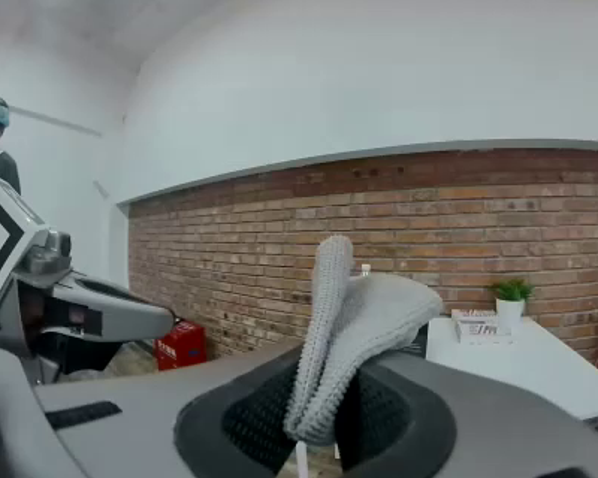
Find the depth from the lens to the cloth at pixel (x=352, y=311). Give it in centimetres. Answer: 9.9 centimetres
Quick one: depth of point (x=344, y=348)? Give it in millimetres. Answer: 81 millimetres
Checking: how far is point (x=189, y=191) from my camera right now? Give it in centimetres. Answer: 157.5 centimetres
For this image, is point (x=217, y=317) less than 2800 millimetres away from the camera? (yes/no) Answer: Yes
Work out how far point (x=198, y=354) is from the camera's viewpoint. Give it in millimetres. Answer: 1297 millimetres
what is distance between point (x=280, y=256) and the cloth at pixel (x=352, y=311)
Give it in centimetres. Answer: 107.8 centimetres
